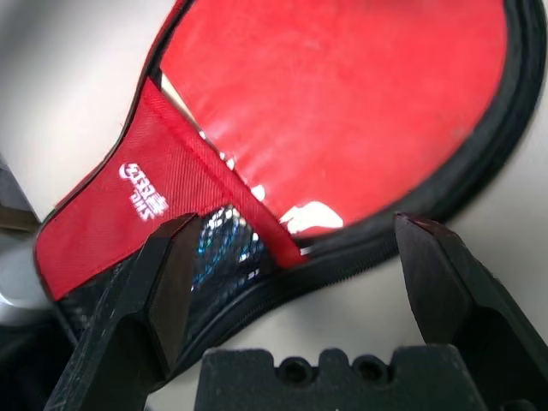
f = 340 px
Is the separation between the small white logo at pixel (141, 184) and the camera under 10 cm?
No.
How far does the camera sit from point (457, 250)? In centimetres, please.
9.1
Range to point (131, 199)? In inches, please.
6.6
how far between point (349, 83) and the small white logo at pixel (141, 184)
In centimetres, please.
11.0
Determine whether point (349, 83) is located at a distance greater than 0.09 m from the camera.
Yes.
